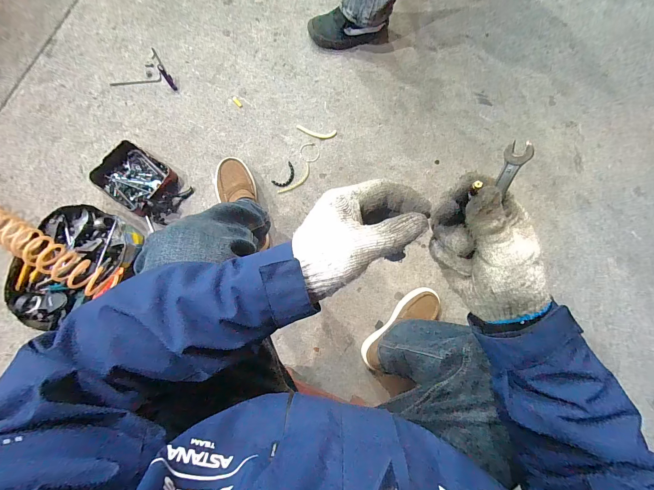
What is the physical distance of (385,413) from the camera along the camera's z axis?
28.1 cm

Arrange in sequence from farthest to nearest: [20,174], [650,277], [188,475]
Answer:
1. [650,277]
2. [20,174]
3. [188,475]

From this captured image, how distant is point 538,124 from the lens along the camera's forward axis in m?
0.99

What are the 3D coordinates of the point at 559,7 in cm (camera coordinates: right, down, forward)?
(81.3, -83.3, 102.4)

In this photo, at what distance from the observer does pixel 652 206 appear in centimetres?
97.7

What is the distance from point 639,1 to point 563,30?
0.33 m

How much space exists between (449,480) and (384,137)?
0.86 m

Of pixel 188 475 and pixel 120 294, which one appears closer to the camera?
pixel 188 475

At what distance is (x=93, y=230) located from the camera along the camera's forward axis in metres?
0.75

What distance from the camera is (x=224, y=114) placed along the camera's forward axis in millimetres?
853

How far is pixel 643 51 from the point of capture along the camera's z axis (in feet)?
3.37

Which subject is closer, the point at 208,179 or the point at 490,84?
the point at 208,179

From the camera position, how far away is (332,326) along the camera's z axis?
33.03 inches

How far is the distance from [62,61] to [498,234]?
111.7 cm

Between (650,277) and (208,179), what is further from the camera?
(650,277)

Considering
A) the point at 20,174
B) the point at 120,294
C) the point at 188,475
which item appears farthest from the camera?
the point at 20,174

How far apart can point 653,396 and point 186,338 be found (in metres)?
1.36

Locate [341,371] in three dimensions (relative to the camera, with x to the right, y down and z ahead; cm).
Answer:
(4.1, 35.8, 82.5)

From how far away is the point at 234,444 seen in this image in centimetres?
23.5

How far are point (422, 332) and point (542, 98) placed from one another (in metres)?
0.94

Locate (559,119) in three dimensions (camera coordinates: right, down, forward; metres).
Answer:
(0.798, -0.430, 1.004)

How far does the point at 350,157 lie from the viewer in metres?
0.90

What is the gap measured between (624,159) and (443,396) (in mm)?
1138
